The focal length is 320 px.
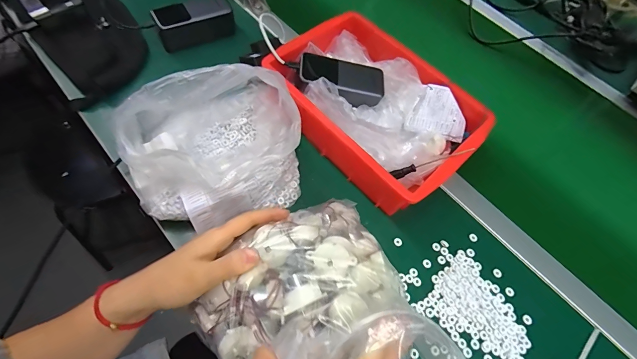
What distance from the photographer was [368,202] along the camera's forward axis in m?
0.468

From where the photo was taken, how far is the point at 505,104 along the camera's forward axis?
2.960 ft

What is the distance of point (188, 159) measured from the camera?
0.357m

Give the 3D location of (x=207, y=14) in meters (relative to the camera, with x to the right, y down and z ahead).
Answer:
(-0.187, -0.278, 0.533)

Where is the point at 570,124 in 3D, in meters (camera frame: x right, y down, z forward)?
(0.624, -0.138, 0.809)

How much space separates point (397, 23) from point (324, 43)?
47.0 cm

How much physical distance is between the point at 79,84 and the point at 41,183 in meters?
0.375

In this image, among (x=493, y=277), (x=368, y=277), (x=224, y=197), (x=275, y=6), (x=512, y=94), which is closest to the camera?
(x=368, y=277)

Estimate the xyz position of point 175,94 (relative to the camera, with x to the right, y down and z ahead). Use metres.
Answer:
(-0.137, -0.081, 0.304)

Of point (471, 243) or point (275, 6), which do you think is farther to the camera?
point (275, 6)

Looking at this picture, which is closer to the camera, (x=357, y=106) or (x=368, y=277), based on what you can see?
(x=368, y=277)

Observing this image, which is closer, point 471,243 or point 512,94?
point 471,243

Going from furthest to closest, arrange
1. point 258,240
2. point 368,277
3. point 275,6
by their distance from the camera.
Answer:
point 275,6, point 258,240, point 368,277

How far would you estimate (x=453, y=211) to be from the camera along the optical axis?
1.587ft

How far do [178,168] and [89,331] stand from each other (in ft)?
0.580

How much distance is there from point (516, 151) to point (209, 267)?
36.44 inches

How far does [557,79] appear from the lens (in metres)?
0.781

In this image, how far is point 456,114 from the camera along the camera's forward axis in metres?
0.485

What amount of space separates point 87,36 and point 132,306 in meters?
0.478

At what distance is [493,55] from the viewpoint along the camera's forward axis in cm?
85.4

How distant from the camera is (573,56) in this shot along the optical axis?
27.63 inches

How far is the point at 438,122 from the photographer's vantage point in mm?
493

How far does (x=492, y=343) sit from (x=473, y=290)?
0.201 ft
